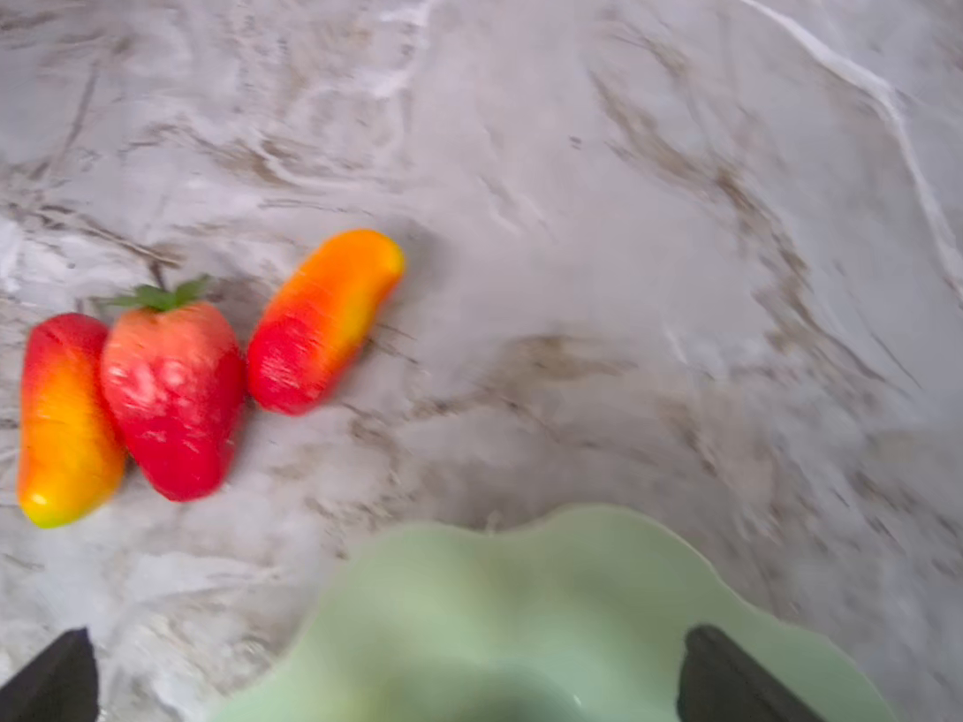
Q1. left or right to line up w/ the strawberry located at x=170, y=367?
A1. Left.

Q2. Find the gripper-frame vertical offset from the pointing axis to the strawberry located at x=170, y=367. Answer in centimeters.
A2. 2.8 centimeters down.

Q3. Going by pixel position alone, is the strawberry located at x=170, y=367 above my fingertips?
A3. Yes.

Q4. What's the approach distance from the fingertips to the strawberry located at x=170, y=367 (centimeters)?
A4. 12.8 centimeters.

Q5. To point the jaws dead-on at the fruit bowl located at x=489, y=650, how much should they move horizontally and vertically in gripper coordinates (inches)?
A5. 1.4 inches right, 4.2 inches down.

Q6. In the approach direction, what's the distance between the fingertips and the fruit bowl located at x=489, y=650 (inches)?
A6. 3.0 inches.

